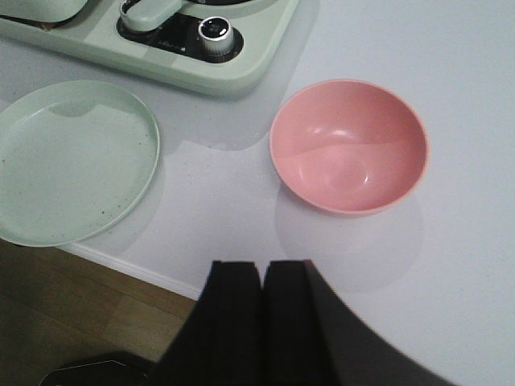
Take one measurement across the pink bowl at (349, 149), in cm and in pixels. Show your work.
Physical span: about 13.4 cm
Edge pixels: (271, 127), (425, 166)
Span in pixels = sqrt((425 - 271)^2 + (166 - 127)^2) = 159 px
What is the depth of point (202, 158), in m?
0.408
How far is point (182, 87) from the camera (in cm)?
44.6
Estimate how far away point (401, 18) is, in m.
0.484
